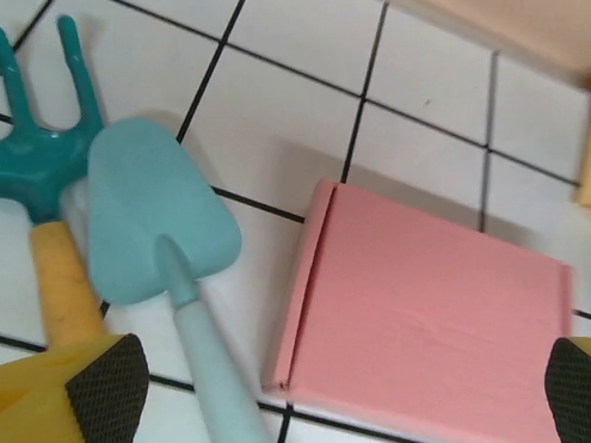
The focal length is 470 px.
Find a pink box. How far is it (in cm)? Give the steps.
Location: (423, 321)
Edge pixels: (406, 433), (465, 228)
Apparent size = √((465 - 406)² + (433 - 228)²) = 213 px
Real size ≈ 10.6 cm
Depth = focal length · real size / apparent size = 470 · 10.6 / 213 = 23.4 cm
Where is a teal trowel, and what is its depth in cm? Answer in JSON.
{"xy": [164, 232], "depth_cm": 23.6}
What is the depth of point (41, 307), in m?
0.204
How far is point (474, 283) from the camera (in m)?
0.246
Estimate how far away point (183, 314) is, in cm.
22.2
